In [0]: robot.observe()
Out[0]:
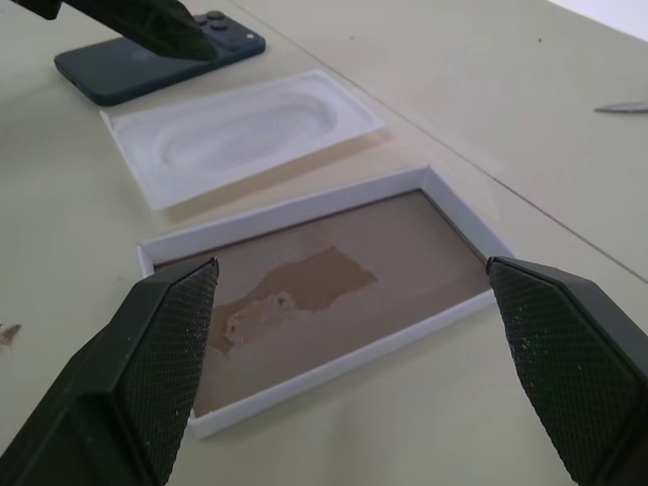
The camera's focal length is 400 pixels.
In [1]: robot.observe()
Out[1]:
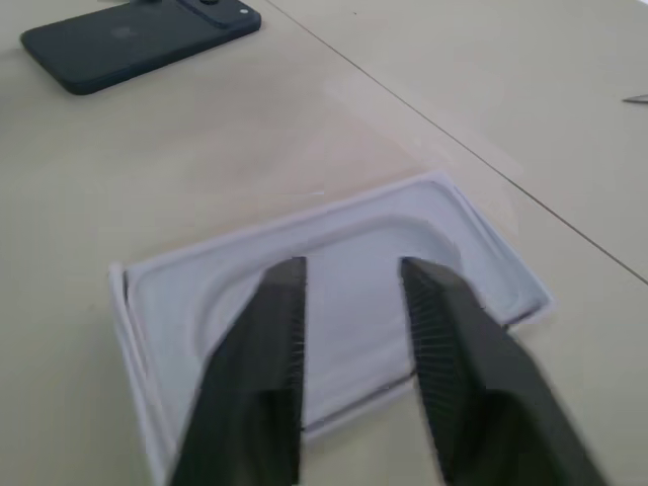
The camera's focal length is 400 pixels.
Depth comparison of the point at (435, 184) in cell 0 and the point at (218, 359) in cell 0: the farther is the point at (435, 184) in cell 0.
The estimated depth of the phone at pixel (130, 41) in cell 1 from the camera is twenty-nine centimetres.
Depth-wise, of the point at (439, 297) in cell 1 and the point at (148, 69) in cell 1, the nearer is the point at (439, 297) in cell 1.
